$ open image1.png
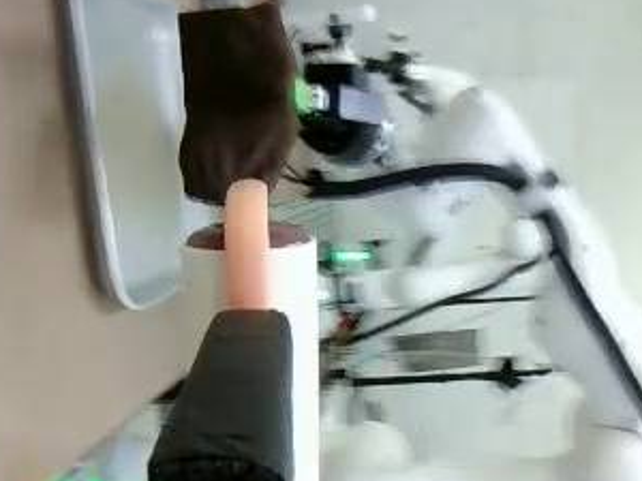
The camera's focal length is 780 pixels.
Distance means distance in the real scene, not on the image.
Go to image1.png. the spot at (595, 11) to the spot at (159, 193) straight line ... 320.6 centimeters
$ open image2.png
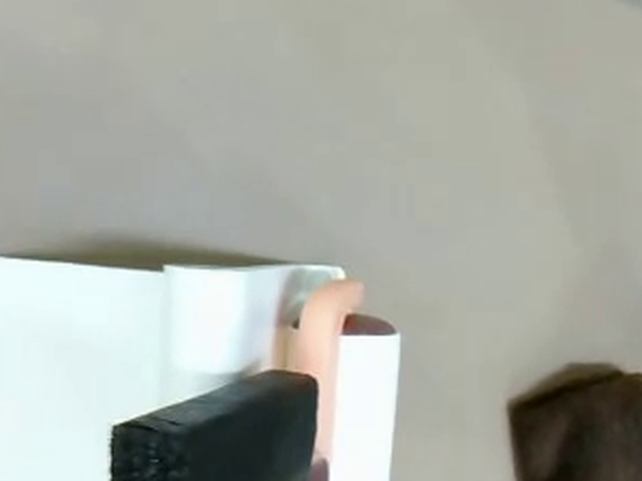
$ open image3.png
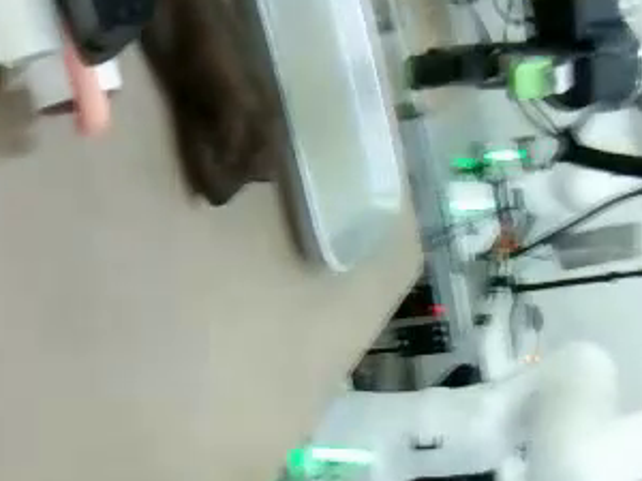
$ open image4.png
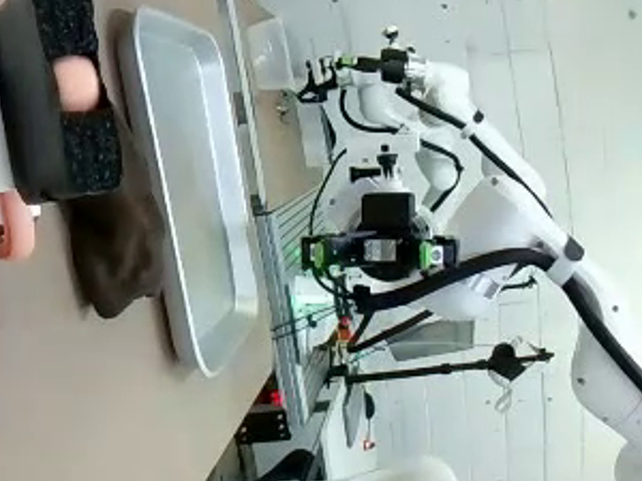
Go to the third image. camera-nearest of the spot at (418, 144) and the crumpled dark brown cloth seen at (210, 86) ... The crumpled dark brown cloth seen at (210, 86)
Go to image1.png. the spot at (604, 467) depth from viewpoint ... 84.5 centimeters
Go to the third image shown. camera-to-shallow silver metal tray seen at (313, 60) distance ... 80.3 centimeters
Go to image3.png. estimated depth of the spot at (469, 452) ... 95.6 centimeters
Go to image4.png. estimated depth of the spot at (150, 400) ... 64.5 centimeters
